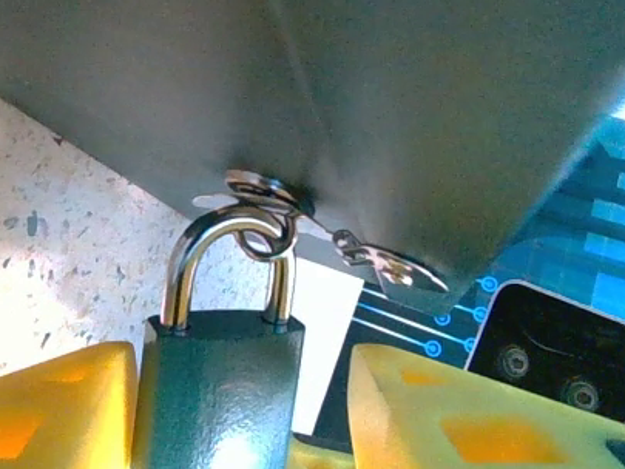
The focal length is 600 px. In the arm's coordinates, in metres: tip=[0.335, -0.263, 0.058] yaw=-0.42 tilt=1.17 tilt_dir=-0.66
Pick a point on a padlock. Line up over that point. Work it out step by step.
Padlock: pixel (221, 403)
Going straight down, the gripper lands at: (242, 374)
Gap right in the image ≈ -0.009 m
Gap up in the image ≈ 0.005 m (as if seen from straight overhead; perspective puts the point's pixel below the landing spot)
Image right, in the arm's axes = (cos(yaw), sin(yaw)) = (cos(-0.42), sin(-0.42)) = (0.913, -0.408)
Image up, in the arm's axes = (-sin(yaw), cos(yaw)) = (0.408, 0.913)
Move = gap right × image right + gap up × image up = -0.009 × (0.913, -0.408) + 0.005 × (0.408, 0.913) = (-0.006, 0.008) m
New position = tip + move = (0.335, -0.263) + (-0.006, 0.008) = (0.329, -0.255) m
Distance to move = √((-0.006)² + 0.008²) = 0.010 m
Lined up already (within 0.02 m)? 0.010 < 0.02, so yes
